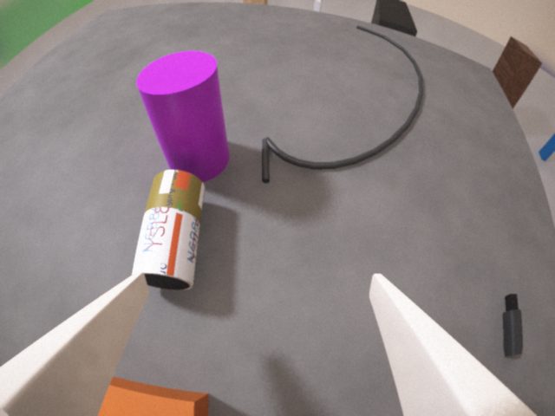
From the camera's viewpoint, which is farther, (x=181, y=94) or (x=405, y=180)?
(x=405, y=180)

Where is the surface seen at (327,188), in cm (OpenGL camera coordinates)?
(3.4, 1.3, -18.5)

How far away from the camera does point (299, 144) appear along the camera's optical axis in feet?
0.674

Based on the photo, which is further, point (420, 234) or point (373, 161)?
point (373, 161)

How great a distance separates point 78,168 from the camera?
189mm

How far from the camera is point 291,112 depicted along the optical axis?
225mm

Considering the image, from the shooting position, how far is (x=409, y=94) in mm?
253

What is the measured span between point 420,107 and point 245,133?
17.7 cm

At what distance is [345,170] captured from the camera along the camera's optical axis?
194 millimetres

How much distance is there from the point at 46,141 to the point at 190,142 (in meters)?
0.196

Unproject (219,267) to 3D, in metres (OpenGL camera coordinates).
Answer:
(-0.033, -0.034, -0.155)

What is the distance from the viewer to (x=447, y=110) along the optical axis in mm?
245

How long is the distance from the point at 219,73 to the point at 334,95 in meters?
0.117

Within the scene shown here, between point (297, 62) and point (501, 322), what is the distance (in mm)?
302

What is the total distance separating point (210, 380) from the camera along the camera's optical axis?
12.2 centimetres

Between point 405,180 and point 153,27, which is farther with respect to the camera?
point 153,27

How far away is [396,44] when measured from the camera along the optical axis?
0.310 metres
